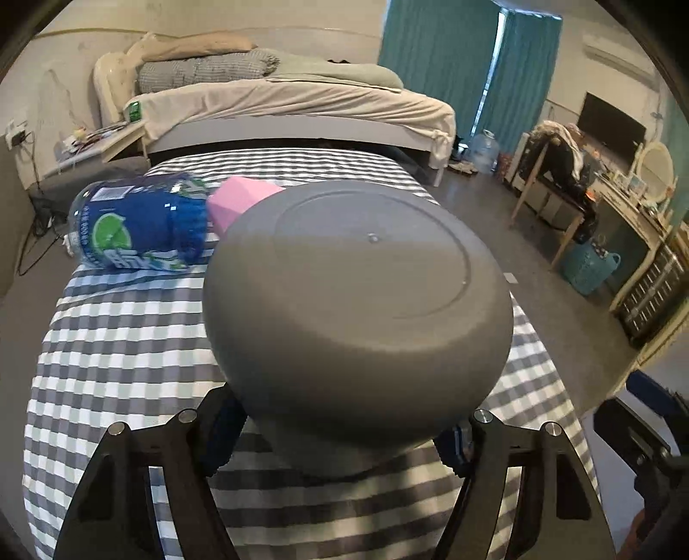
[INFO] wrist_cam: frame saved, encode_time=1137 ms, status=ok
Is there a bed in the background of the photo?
Yes, there is.

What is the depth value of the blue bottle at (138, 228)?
The depth is 5.0 inches.

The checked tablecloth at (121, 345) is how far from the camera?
That's 4.8 inches.

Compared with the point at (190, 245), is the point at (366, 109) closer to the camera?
No.

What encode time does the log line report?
1137 ms

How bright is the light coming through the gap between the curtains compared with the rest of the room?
The gap is much brighter than the rest of the room, which is softly lit.

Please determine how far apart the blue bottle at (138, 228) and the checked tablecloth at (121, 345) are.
approx 2.9 inches

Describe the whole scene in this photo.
A large, rounded grey object is between a gripper's dark jaws, above a surface covered in checked cloth. A clear plastic bottle with a blue label lies on its side nearby, next to a pink object. Behind them is a bedroom with a bed, teal curtains, and a desk with a chair and a mirror.

